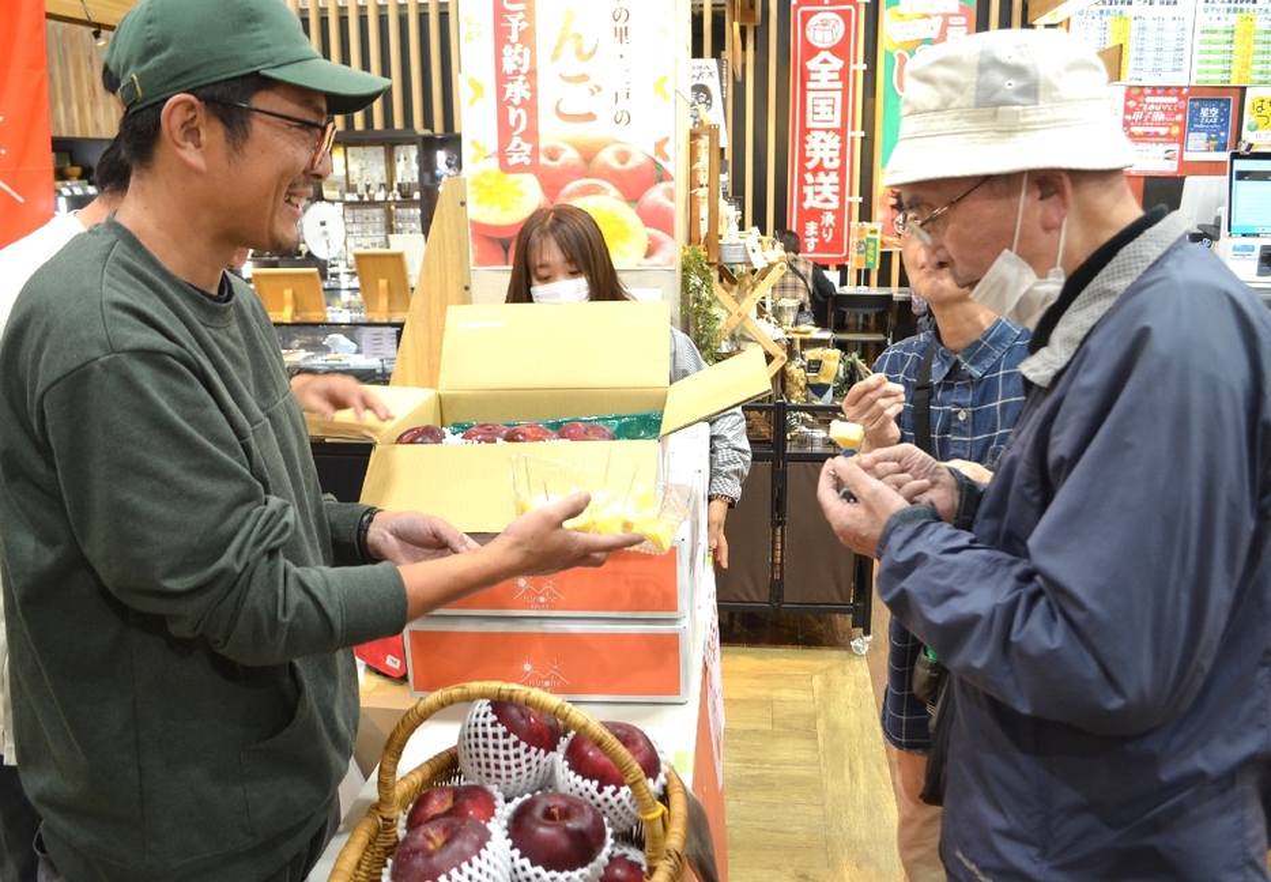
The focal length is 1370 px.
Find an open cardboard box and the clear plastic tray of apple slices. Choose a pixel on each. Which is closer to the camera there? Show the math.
Open cardboard box: pixel (536, 387), depth ~ 185.4 cm
Clear plastic tray of apple slices: pixel (606, 501), depth ~ 141.7 cm
Comparison: 141.7 < 185.4
Answer: clear plastic tray of apple slices
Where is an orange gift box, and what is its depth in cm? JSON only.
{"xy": [553, 656], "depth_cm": 157.3}
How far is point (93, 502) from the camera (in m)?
1.110
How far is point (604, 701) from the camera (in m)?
1.578
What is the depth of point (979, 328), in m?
1.995
